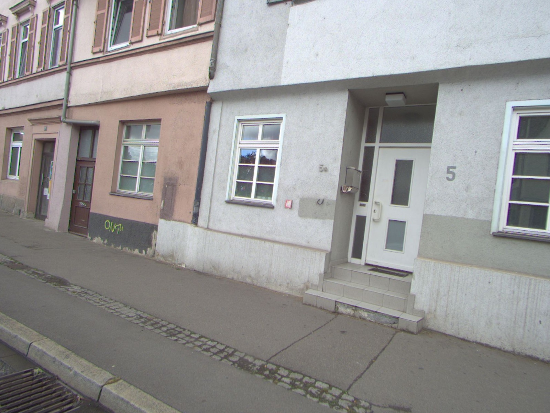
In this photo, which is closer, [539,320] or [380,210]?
[539,320]

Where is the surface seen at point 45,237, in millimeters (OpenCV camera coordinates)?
(-5892, 781, 8726)

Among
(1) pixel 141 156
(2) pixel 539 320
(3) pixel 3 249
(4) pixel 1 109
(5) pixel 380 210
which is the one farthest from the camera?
(4) pixel 1 109

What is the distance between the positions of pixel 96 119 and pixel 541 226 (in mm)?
9906

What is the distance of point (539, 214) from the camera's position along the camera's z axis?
4243 millimetres

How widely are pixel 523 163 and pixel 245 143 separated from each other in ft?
15.0

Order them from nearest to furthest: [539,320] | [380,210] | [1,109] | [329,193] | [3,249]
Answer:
[539,320] < [329,193] < [380,210] < [3,249] < [1,109]

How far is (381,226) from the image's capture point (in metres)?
6.15

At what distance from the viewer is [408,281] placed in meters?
5.42

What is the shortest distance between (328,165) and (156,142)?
455 centimetres

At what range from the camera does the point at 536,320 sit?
3972 millimetres

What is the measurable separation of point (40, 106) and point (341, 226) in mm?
10445

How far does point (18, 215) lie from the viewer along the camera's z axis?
453 inches

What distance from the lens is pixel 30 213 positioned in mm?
11154

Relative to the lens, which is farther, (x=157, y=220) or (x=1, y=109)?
(x=1, y=109)

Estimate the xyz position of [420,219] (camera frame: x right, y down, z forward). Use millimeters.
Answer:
(2486, 218, 5781)

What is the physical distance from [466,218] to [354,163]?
2.14 meters

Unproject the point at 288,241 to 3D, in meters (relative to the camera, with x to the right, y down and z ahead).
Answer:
(0.24, 0.60, 6.07)

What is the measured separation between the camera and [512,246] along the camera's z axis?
4.32m

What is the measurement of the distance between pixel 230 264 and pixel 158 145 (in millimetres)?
3558

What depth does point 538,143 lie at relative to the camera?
4.32m

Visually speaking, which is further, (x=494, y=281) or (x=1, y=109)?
(x=1, y=109)

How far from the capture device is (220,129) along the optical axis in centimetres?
710
